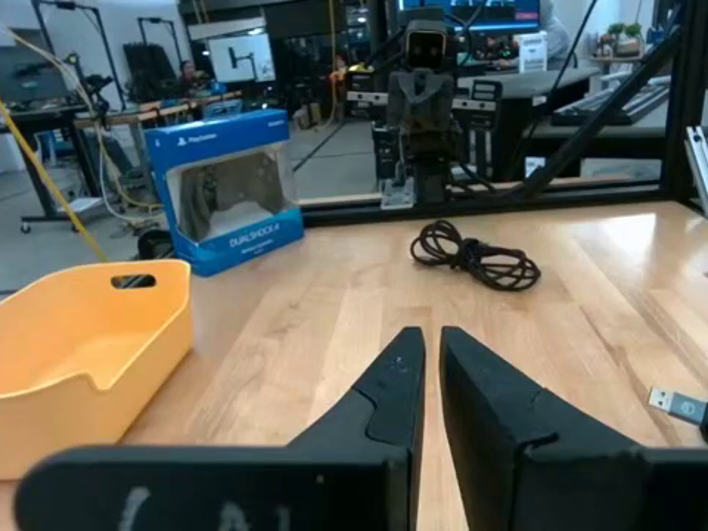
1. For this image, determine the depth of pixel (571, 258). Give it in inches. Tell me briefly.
Looks like 21.3in.
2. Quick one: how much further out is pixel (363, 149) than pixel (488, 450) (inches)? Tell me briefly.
212.8in behind.
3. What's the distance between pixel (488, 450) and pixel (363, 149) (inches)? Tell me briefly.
219.3in
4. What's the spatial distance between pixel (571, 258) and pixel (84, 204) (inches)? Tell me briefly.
Around 174.3in, point to point.
